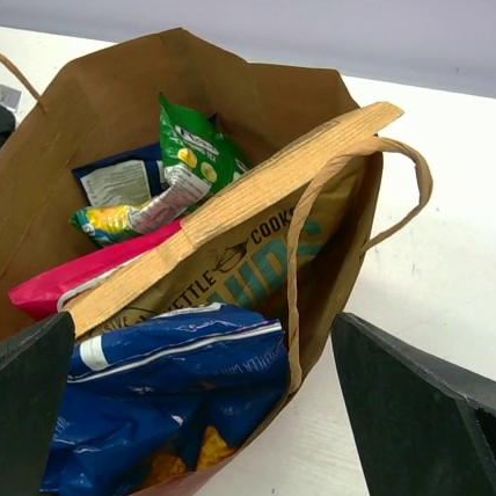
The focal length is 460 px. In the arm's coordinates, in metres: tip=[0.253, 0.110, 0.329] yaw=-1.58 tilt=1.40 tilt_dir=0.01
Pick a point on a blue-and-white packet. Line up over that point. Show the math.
Blue-and-white packet: at (174, 384)
Going straight down, the gripper lands at: (216, 366)
Error right in the image ≈ -0.021 m
Error up in the image ≈ -0.002 m
Image right, in the arm's axes = (cos(yaw), sin(yaw)) = (cos(-1.58), sin(-1.58)) = (-0.009, -1.000)
Image up, in the arm's axes = (-sin(yaw), cos(yaw)) = (1.000, -0.009)
Move = error right × image right + error up × image up = -0.021 × (-0.009, -1.000) + (-0.002) × (1.000, -0.009) = (-0.002, 0.021) m
New position = tip + move = (0.253, 0.110) + (-0.002, 0.021) = (0.251, 0.131) m
Length of the move = √((-0.002)² + 0.021²) = 0.021 m
Lined up before the move (within 0.02 m)? 0.021 ≥ 0.02, so no
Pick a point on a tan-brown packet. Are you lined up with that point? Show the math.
Tan-brown packet: at (238, 249)
Going straight down, the gripper lands at: (216, 366)
Error right in the image ≈ 0.009 m
Error up in the image ≈ 0.078 m
Image right, in the arm's axes = (cos(yaw), sin(yaw)) = (cos(-1.58), sin(-1.58)) = (-0.009, -1.000)
Image up, in the arm's axes = (-sin(yaw), cos(yaw)) = (1.000, -0.009)
Move = error right × image right + error up × image up = 0.009 × (-0.009, -1.000) + 0.078 × (1.000, -0.009) = (0.078, -0.010) m
New position = tip + move = (0.253, 0.110) + (0.078, -0.010) = (0.331, 0.100) m
Length of the move = √(0.078² + (-0.010)²) = 0.079 m
Lined up (within 0.02 m)? 0.079 ≥ 0.02, so no
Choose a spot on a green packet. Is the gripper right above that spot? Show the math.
Green packet: at (197, 152)
Going straight down, the gripper lands at: (216, 366)
Error right in the image ≈ -0.017 m
Error up in the image ≈ 0.174 m
Image right, in the arm's axes = (cos(yaw), sin(yaw)) = (cos(-1.58), sin(-1.58)) = (-0.009, -1.000)
Image up, in the arm's axes = (-sin(yaw), cos(yaw)) = (1.000, -0.009)
Move = error right × image right + error up × image up = -0.017 × (-0.009, -1.000) + 0.174 × (1.000, -0.009) = (0.174, 0.015) m
New position = tip + move = (0.253, 0.110) + (0.174, 0.015) = (0.427, 0.125) m
Length of the move = √(0.174² + 0.015²) = 0.175 m
Lined up (within 0.02 m)? 0.175 ≥ 0.02, so no
